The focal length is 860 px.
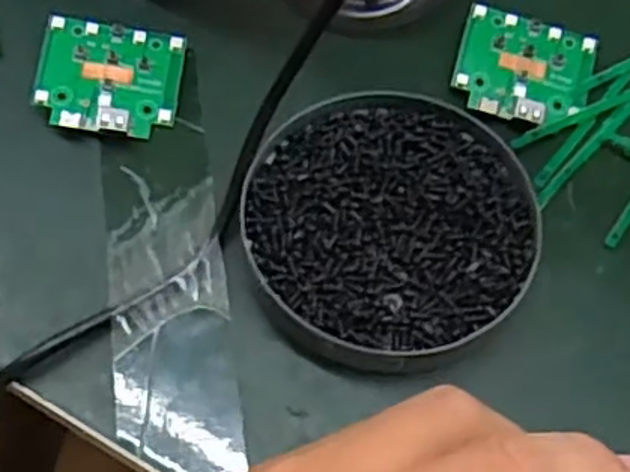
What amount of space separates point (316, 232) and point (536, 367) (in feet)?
0.321

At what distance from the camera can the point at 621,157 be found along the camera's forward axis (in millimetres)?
370

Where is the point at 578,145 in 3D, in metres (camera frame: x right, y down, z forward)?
(0.113, -0.039, 0.372)

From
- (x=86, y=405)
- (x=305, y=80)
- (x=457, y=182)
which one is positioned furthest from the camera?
(x=305, y=80)

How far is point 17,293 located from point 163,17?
14.3cm

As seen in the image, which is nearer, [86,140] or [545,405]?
[545,405]

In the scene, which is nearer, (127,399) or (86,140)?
(127,399)

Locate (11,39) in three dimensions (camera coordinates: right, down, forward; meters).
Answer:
(-0.136, -0.088, 0.385)

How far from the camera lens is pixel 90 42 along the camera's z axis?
0.376m

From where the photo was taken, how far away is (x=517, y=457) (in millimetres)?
197

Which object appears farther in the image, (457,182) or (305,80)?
(305,80)

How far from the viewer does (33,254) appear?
1.117 feet

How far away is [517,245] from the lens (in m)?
0.329

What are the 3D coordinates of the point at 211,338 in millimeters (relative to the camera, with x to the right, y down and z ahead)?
(-39, 39, 325)

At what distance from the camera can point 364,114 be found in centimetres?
35.9

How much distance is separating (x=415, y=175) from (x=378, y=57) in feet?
0.251

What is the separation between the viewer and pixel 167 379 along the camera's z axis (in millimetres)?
318

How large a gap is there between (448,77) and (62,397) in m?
0.212

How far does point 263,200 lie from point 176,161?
51mm

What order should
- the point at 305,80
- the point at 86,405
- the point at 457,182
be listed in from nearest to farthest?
the point at 86,405 < the point at 457,182 < the point at 305,80

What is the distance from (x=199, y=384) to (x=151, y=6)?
0.179m

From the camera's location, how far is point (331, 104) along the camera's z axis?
0.369 m

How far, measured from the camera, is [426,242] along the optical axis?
33.0 centimetres
